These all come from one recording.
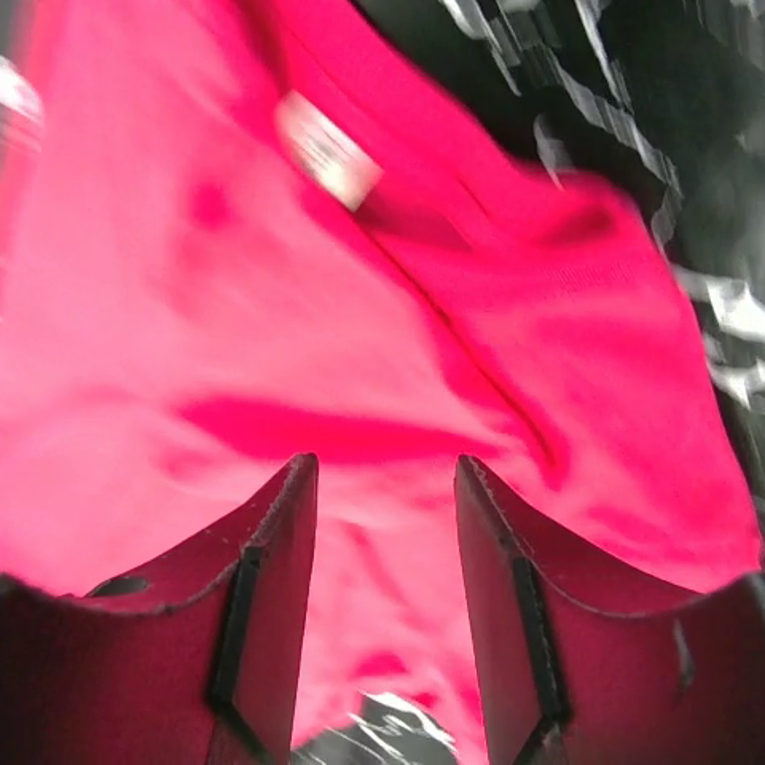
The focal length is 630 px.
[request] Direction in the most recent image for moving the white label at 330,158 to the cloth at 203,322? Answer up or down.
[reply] down
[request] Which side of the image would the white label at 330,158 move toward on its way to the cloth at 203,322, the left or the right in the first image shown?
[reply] left
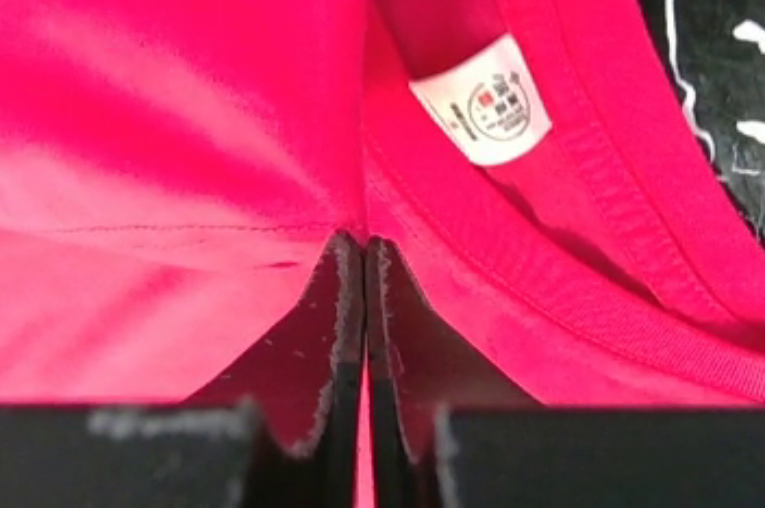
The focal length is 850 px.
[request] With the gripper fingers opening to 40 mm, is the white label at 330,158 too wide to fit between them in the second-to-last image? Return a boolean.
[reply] false
